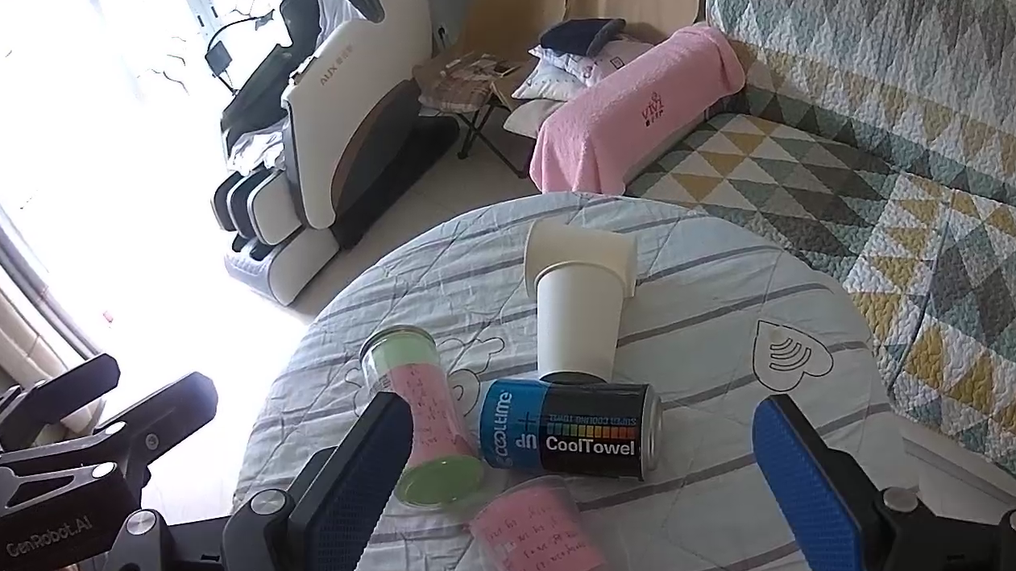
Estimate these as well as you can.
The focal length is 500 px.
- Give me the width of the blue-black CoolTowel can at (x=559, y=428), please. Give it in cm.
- Roughly 5.7 centimetres
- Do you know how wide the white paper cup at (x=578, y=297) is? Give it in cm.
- Roughly 6.0 centimetres
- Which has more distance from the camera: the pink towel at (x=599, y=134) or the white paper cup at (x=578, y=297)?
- The pink towel
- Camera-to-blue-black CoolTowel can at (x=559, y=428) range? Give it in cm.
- Roughly 29.3 centimetres
